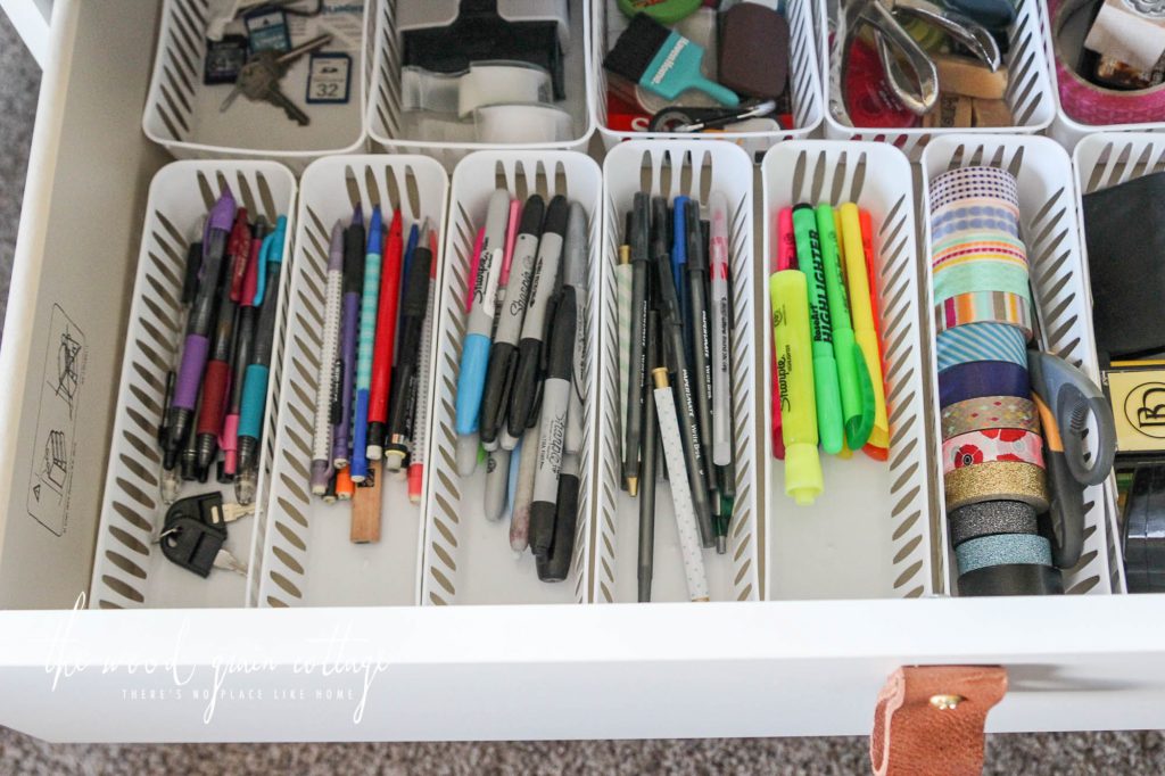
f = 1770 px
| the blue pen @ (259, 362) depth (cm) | 88.8 |
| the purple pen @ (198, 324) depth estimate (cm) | 89.2 |
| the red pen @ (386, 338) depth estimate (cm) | 89.2 |
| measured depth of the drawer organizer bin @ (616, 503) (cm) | 87.4 |
